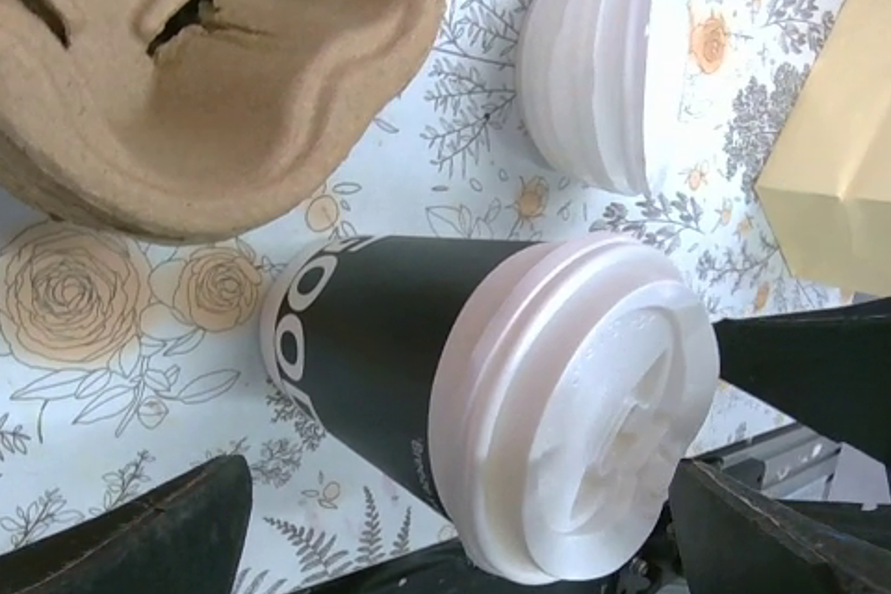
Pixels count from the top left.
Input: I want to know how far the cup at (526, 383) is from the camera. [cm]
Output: 14.8 cm
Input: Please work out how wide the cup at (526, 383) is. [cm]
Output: 7.8 cm
